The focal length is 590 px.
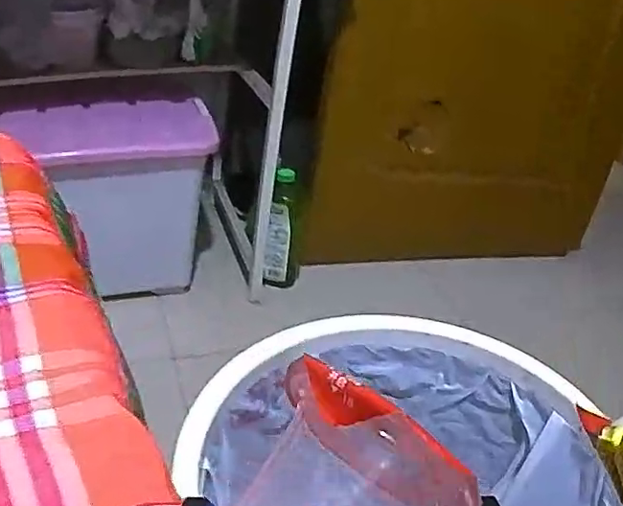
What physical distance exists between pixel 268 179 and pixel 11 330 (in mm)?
784

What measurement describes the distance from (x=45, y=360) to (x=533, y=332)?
115.6cm

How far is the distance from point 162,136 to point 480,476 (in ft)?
2.532

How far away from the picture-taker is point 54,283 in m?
0.272

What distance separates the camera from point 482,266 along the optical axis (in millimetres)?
1396

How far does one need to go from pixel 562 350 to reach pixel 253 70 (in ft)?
2.804

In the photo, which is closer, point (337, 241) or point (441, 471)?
point (441, 471)

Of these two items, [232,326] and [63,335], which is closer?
[63,335]

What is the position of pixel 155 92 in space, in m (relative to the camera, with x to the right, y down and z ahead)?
(-0.312, -0.331, 1.135)

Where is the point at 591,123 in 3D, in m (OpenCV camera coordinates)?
(0.675, -0.343, 1.313)

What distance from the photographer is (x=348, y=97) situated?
1083mm

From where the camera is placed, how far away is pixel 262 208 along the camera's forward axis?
3.389 ft

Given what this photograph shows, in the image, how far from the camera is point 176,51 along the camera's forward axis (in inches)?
43.28

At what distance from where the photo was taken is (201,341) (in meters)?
1.027

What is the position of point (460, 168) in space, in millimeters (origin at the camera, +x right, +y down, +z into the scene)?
(321, -192, 1256)

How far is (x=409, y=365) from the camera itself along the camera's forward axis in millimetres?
362

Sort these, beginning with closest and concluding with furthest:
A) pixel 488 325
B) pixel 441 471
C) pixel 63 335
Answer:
pixel 441 471 < pixel 63 335 < pixel 488 325

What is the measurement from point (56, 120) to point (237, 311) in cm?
49.9

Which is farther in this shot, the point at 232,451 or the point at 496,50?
the point at 496,50

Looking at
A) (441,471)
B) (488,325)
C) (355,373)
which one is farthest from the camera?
(488,325)

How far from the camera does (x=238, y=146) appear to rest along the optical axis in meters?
1.283

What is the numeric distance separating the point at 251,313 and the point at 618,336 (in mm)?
853

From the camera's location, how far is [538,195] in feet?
4.524
